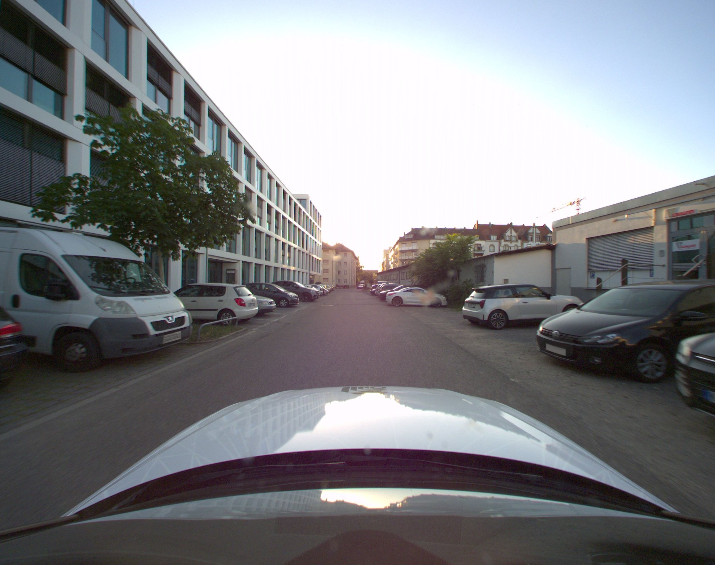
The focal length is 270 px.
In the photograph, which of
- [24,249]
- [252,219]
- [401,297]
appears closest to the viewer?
[24,249]

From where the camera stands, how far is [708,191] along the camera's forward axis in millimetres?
9233

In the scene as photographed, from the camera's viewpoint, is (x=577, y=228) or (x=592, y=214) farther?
(x=577, y=228)

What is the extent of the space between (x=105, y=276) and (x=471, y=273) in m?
18.2

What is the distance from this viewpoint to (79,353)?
468cm

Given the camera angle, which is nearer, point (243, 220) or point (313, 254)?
point (243, 220)

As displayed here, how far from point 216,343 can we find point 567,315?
25.6 ft

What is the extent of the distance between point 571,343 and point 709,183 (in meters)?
10.4

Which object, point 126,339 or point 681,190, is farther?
point 681,190

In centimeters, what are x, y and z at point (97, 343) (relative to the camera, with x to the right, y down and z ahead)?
(-445, 103, 474)

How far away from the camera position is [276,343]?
23.2ft

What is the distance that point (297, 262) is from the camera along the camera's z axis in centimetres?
4318

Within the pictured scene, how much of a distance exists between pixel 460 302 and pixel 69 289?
18.1 metres

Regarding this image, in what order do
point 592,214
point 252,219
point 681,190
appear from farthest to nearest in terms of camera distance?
point 592,214 > point 681,190 > point 252,219

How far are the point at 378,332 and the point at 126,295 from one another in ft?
19.9

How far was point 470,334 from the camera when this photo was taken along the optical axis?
7954mm

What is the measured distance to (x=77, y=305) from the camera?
4.74 meters

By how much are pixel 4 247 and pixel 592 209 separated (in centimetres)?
2004

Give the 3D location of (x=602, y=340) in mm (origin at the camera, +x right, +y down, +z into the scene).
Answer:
(3916, 914, 4325)

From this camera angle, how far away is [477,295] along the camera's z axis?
946 centimetres

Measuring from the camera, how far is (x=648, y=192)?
36.1ft

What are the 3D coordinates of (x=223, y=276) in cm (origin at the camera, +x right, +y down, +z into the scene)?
(-1158, -50, 2390)

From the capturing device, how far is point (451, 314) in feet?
44.1
